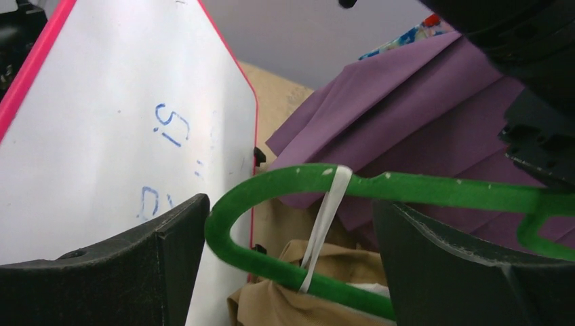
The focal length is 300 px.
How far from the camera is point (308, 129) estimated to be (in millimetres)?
337

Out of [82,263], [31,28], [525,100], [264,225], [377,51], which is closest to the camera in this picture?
[82,263]

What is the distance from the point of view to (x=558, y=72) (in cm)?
9.6

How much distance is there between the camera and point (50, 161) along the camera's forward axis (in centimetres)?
16.1

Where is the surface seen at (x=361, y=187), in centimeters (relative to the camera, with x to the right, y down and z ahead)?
(2.9, 0.8, 12.4)

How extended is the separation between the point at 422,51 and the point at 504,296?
0.241 m

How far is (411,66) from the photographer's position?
0.251 m

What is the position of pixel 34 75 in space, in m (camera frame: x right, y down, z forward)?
(-0.142, -0.051, 0.160)

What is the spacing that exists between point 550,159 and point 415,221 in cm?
7.1

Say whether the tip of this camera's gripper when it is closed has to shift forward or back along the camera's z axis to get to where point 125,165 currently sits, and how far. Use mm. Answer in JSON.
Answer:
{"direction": "forward", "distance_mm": 63}

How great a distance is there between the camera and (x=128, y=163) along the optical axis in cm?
21.5

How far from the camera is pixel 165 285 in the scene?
9.8 cm

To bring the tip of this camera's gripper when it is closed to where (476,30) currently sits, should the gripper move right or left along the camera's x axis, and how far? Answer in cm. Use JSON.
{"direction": "right", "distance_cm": 6.3}

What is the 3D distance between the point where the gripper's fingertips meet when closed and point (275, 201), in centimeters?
33.6

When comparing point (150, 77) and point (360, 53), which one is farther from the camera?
point (360, 53)

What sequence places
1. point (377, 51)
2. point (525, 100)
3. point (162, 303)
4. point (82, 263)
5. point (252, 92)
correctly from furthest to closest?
point (252, 92) → point (377, 51) → point (525, 100) → point (162, 303) → point (82, 263)

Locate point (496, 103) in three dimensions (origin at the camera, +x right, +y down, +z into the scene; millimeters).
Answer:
(173, -55, 249)

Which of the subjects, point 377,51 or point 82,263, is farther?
point 377,51

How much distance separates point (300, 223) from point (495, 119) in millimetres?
318

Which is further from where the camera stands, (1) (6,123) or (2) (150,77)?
(2) (150,77)

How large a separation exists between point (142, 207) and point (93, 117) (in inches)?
2.84

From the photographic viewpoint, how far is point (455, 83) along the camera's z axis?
24.4 cm

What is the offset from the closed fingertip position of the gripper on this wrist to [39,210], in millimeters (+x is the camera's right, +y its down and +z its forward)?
(-131, 7, 3)

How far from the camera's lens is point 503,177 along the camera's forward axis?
281mm

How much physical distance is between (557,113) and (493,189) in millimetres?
42

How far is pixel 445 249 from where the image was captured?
7.8 cm

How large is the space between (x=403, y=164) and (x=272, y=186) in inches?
8.65
